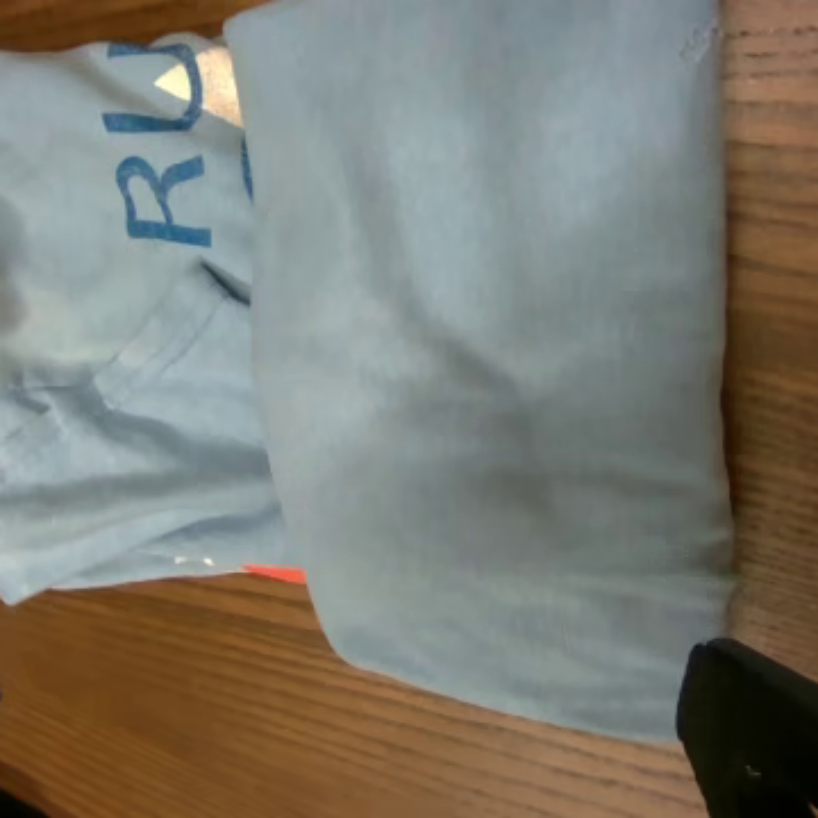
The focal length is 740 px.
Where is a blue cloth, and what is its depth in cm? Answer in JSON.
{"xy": [487, 132], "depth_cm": 18.6}
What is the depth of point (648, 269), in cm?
18.2
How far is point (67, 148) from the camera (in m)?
0.248
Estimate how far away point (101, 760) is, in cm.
36.1
